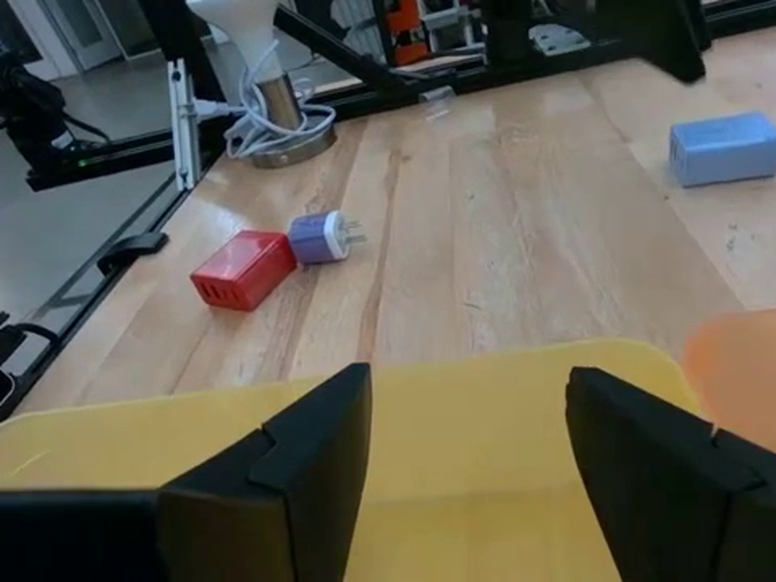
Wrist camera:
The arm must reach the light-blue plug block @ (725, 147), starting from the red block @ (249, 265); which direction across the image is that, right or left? right
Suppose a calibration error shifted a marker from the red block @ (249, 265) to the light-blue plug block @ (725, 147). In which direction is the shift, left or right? right
